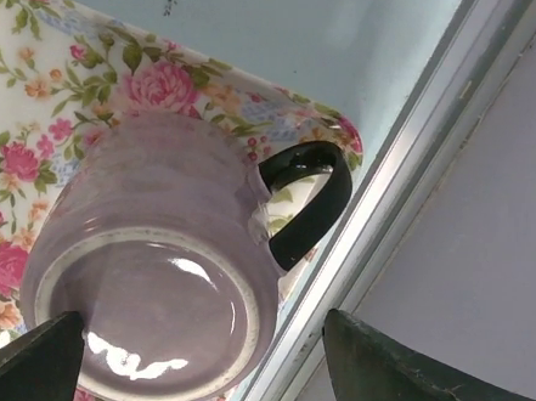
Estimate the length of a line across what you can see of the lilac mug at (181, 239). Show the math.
True size ≈ 11.1 cm
Endpoints: (96, 394), (236, 140)
Size in pixels = √((236 - 96)² + (394 - 140)²) = 290 px
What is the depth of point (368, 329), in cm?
11.9
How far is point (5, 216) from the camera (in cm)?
22.4
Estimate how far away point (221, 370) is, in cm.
15.2
